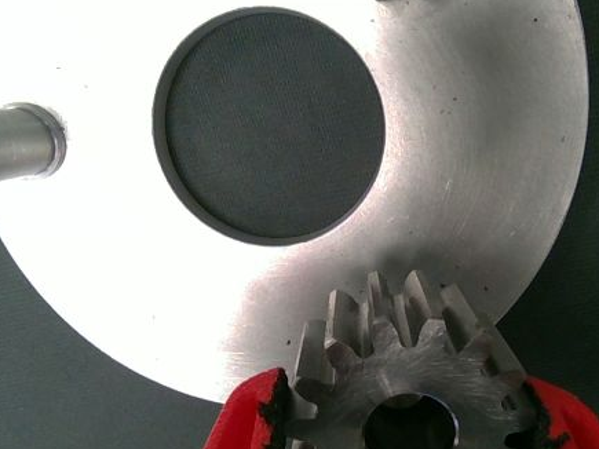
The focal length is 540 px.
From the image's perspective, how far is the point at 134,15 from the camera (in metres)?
0.12

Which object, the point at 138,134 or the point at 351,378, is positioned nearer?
the point at 351,378

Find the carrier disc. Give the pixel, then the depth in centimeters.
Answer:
(83,274), 12.9 centimeters

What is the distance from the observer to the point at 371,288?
99 mm

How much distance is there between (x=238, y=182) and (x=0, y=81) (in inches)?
2.08

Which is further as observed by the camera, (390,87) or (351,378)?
(390,87)

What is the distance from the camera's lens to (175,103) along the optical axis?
0.12 meters

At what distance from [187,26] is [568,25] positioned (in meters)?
0.08

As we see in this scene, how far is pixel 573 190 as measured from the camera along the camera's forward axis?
11.1 cm

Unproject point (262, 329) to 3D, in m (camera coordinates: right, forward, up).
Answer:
(-0.009, 0.127, -0.025)

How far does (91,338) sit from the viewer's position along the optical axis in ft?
0.44

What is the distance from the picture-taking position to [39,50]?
11.8 cm

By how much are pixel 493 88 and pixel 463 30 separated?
1.3 centimetres

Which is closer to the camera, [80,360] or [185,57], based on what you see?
[185,57]

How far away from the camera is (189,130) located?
0.410 ft

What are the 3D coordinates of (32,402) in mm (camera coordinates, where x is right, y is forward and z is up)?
(-71, 147, -48)

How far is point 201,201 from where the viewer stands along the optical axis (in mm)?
129

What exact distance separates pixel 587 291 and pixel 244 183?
87mm

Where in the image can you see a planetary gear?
[404,404]
